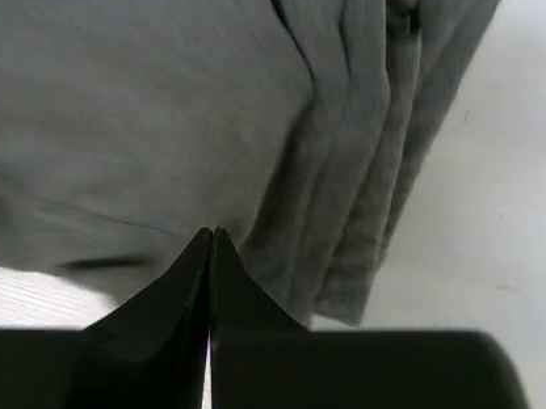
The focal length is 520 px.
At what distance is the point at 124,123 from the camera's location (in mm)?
219

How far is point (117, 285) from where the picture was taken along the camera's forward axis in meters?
0.252

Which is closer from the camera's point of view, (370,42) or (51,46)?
(370,42)

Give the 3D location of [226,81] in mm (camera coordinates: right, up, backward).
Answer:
(-19, 49, -201)

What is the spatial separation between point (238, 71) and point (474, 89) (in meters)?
0.088

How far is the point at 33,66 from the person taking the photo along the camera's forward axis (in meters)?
0.218

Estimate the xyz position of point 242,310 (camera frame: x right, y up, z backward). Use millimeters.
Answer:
(-5, -18, -87)

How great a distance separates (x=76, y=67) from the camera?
21.4 cm

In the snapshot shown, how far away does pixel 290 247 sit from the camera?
226mm

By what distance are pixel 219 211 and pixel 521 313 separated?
14.0 cm

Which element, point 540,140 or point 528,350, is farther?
point 528,350

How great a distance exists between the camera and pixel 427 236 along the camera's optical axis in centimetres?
22.6

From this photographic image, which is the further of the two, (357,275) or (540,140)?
(357,275)

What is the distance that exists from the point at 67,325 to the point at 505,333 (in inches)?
9.50

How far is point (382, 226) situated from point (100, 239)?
0.430ft

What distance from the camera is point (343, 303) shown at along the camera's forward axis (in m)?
0.239

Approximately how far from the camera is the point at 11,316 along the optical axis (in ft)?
1.046

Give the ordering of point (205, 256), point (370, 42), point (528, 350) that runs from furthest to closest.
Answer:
1. point (528, 350)
2. point (370, 42)
3. point (205, 256)

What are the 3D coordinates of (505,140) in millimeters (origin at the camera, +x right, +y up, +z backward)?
(88, 24, -199)

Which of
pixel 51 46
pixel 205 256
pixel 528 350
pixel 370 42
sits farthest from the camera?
pixel 528 350

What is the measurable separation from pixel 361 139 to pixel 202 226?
79 millimetres

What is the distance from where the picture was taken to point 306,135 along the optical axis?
20.4 centimetres

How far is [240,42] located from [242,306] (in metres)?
0.131
